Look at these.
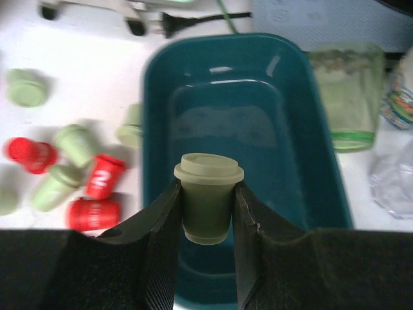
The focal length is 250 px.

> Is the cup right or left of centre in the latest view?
left
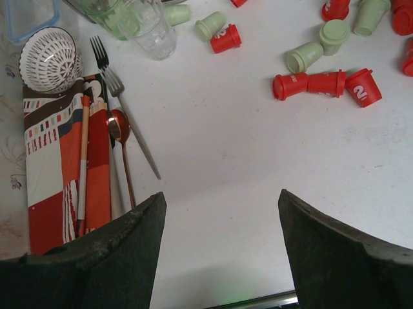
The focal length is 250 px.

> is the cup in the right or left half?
right
